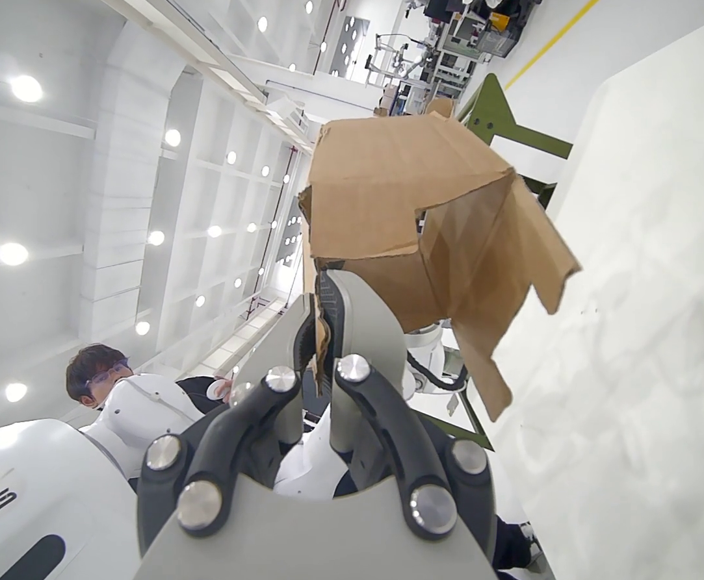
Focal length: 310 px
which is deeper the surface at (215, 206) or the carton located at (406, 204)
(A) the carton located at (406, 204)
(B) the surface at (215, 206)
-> B
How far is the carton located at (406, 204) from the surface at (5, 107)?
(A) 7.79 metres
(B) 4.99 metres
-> B
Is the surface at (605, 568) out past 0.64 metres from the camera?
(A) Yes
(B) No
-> B
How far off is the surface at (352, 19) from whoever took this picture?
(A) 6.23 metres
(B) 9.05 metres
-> A
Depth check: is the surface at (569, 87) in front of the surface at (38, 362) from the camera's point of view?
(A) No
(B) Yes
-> B
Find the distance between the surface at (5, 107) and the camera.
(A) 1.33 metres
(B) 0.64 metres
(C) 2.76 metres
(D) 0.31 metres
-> C
